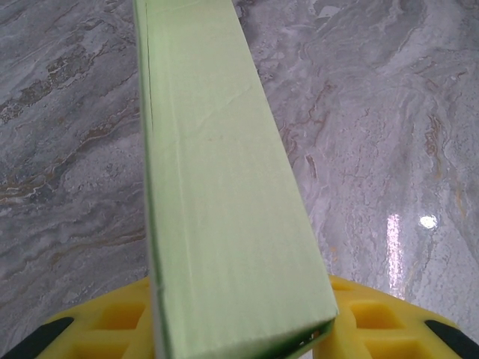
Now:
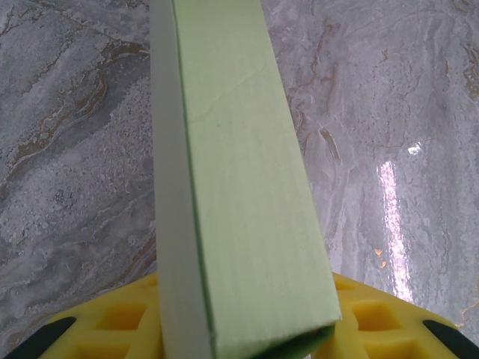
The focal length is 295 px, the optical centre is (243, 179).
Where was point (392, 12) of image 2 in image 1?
[378, 83]
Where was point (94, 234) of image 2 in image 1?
[127, 197]
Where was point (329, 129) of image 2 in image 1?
[313, 156]
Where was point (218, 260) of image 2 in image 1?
moved
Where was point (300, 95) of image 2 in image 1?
[296, 129]
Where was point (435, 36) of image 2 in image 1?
[408, 105]
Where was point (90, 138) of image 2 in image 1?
[139, 133]
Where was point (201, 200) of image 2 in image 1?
moved
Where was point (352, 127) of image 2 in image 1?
[330, 158]
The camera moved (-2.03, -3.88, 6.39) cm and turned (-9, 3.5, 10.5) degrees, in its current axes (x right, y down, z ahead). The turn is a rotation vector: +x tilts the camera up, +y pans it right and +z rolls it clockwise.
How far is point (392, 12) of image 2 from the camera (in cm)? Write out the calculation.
In image 1: (378, 83)
Lens distortion: small
Without the rotation = (378, 83) rotated by (9, -3.5, -10.5) degrees = (341, 9)
Disparity in x = 341 - 392 = -51 px
Pixels from centre = 341 - 243 = 98 px
Depth = (focal length · move right - pixels from centre · move ahead) / disparity = (295 · (-2.03) - 98 · 6.39) / (-51) = (-598.85 - 626.22) / (-51) = -1225.07 / (-51) = 24.0 cm
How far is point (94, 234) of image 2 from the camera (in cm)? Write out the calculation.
In image 1: (127, 197)
Lens distortion: small
Without the rotation = (127, 197) rotated by (9, -3.5, -10.5) degrees = (107, 174)
Disparity in y = 174 - 234 = -60 px
Pixels from centre = 174 - 179 = -5 px
Depth = (focal length · move down - pixels from centre · move ahead) / disparity = (295 · (-3.88) - (-5) · 6.39) / (-60) = (-1144.6 - (-31.95)) / (-60) = -1112.65 / (-60) = 18.5 cm
